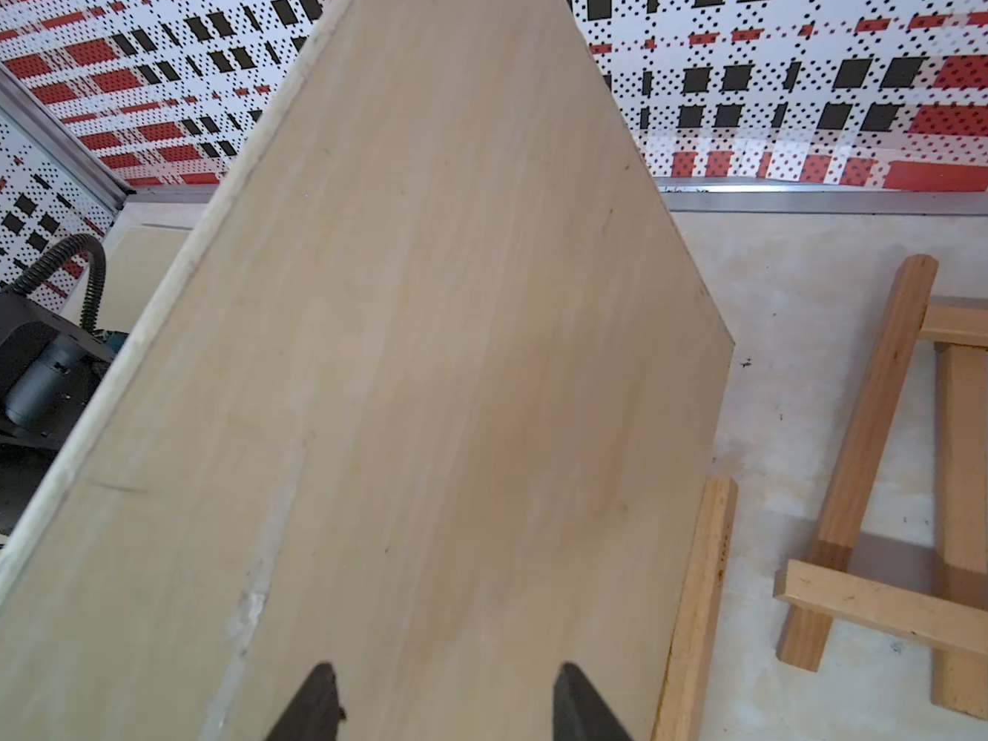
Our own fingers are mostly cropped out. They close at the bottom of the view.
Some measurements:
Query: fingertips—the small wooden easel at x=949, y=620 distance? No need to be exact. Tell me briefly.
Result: 31 centimeters.
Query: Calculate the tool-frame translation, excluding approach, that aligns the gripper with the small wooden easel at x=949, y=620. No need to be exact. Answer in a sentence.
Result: In the end effector's frame, pointing the fingers straight at the small wooden easel at x=949, y=620 calls for a shift of 26 centimeters to the right and 12 centimeters down.
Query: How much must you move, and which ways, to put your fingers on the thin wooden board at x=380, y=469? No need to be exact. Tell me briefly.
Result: 2 centimeters to the left, 1 centimeter up and 6 centimeters forward.
